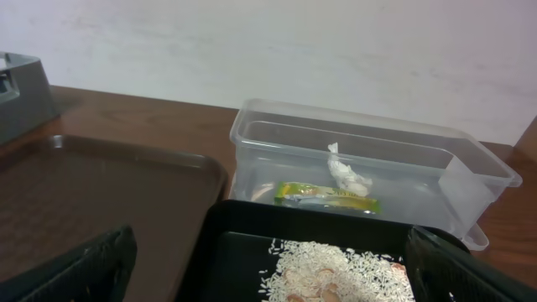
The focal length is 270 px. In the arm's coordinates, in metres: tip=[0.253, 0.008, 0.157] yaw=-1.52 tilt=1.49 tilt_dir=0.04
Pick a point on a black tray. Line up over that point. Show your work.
Black tray: at (243, 223)
Spot straight below the gripper: below the picture
Error right in the picture ≈ -0.015 m
Error up in the picture ≈ 0.162 m
Picture right, in the arm's axes = (cos(yaw), sin(yaw)) = (cos(-1.52), sin(-1.52)) = (0.051, -0.999)
Picture up, in the arm's axes = (-sin(yaw), cos(yaw)) = (0.999, 0.051)
Move = error right · picture right + error up · picture up = -0.015 · (0.051, -0.999) + 0.162 · (0.999, 0.051) = (0.161, 0.023) m
Target = tip + move = (0.253, 0.008) + (0.161, 0.023) = (0.414, 0.031) m
Distance to move = √(0.161² + 0.023²) = 0.163 m
Lined up already (within 0.02 m)? 0.163 ≥ 0.02, so no
